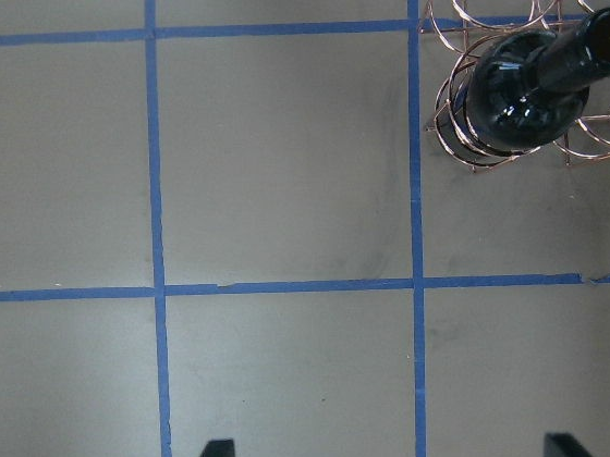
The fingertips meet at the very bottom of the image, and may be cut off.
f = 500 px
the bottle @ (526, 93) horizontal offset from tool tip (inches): right by 3.5
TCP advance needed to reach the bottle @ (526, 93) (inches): 5.4
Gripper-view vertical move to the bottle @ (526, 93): up
